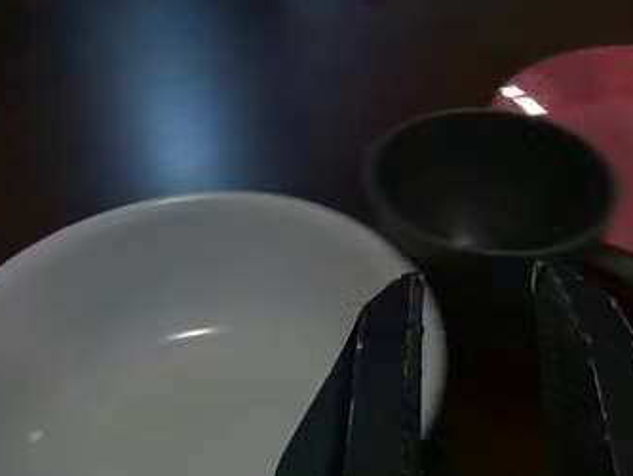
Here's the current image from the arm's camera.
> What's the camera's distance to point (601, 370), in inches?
3.1
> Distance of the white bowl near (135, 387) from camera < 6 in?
No.
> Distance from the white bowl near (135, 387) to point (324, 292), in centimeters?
6.9
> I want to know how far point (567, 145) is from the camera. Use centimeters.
29.8
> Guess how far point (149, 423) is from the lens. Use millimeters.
258
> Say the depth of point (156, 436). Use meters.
0.254
